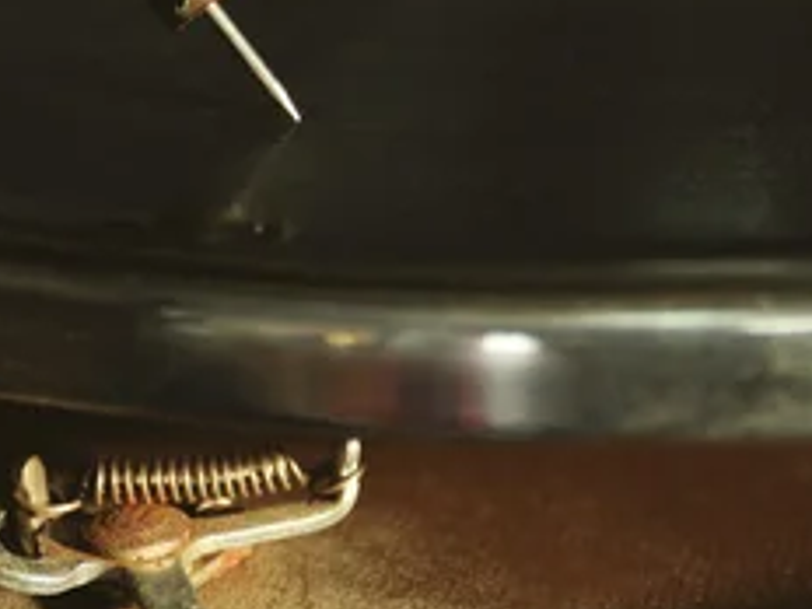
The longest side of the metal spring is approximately 18 mm.
